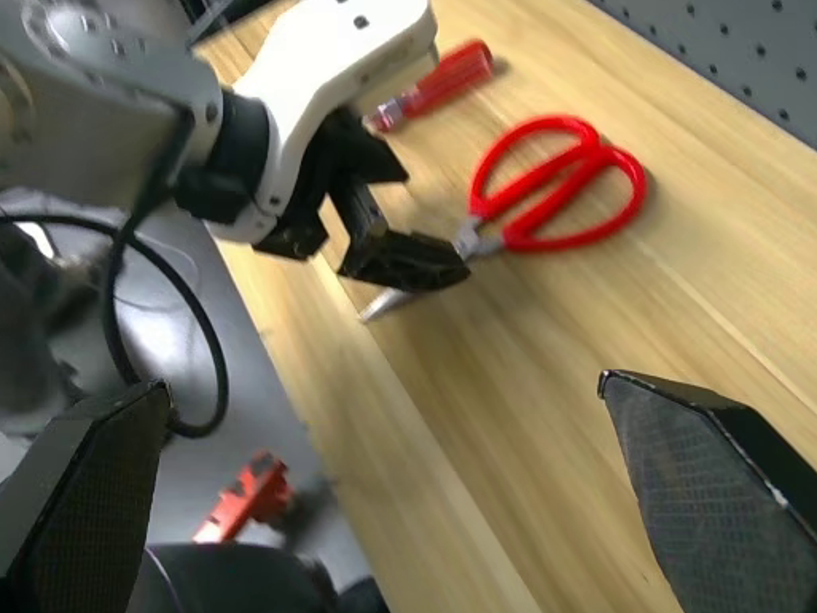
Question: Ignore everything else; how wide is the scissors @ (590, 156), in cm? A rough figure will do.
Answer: Somewhere near 9 cm.

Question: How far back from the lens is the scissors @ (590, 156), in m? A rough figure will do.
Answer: It's 0.33 m away.

